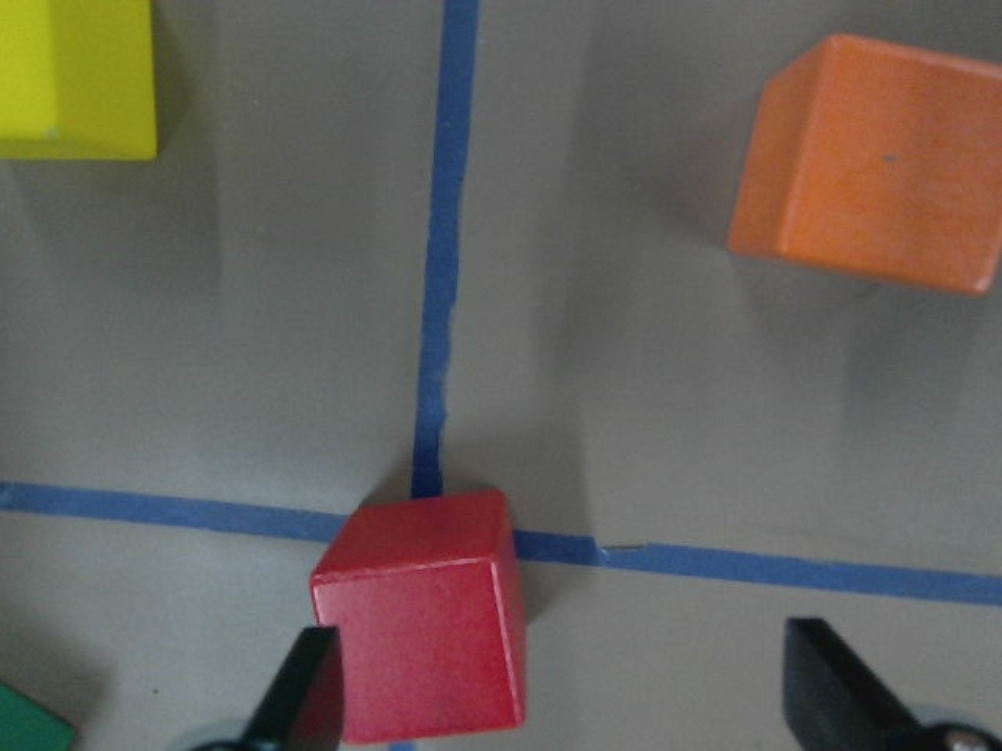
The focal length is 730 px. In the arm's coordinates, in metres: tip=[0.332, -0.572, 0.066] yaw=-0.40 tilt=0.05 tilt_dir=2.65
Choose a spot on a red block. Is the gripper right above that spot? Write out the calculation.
Red block: pixel (420, 615)
Where the gripper would land: (553, 533)
Gap right in the image ≈ -0.035 m
Gap up in the image ≈ -0.005 m
Image right, in the arm's axes = (cos(yaw), sin(yaw)) = (cos(-0.40), sin(-0.40)) = (0.921, -0.389)
Image up, in the arm's axes = (-sin(yaw), cos(yaw)) = (0.389, 0.921)
Move = gap right * image right + gap up * image up = -0.035 * (0.921, -0.389) + (-0.005) * (0.389, 0.921) = (-0.034, 0.009) m
New position = tip + move = (0.332, -0.572) + (-0.034, 0.009) = (0.298, -0.563) m
Length of the move = sqrt((-0.034)^2 + 0.009^2) = 0.035 m
Lined up (within 0.02 m)? 0.035 >= 0.02, so no
